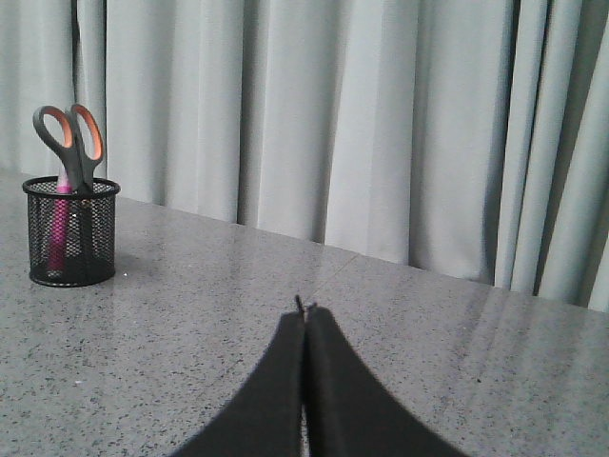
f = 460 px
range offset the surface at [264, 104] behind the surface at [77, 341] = 37.0 cm
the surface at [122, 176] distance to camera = 84.6 cm
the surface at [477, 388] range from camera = 37.7 cm
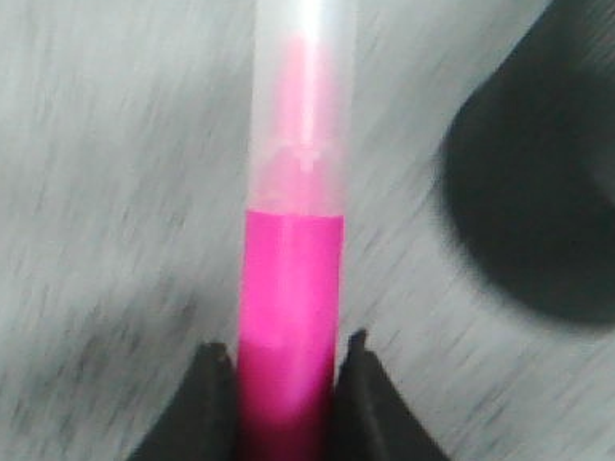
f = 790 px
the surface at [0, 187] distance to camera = 22.7 cm
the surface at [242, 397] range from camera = 10.8 cm
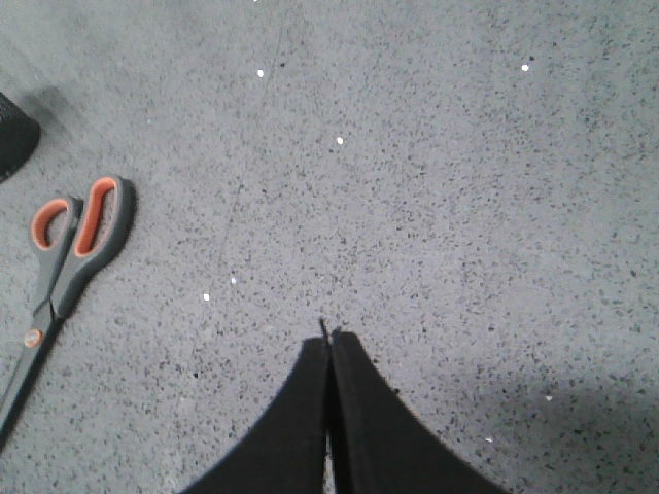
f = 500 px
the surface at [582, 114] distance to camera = 27.9 cm
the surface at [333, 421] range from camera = 9.4 cm
